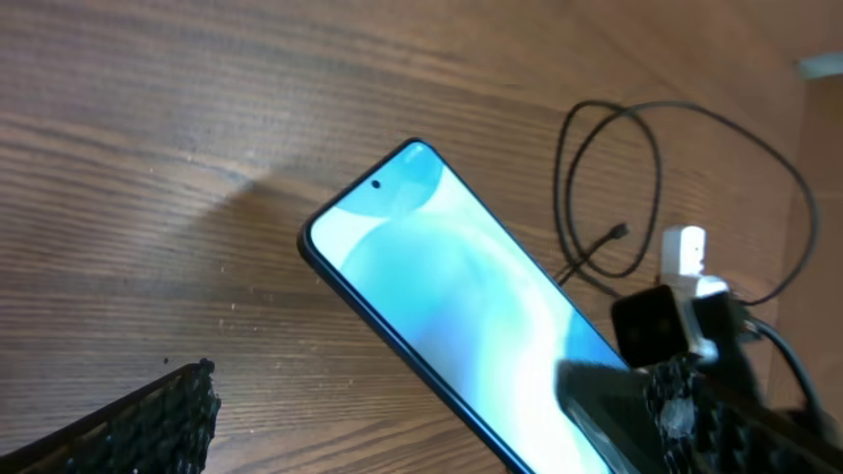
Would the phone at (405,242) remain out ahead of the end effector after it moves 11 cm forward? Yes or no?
no

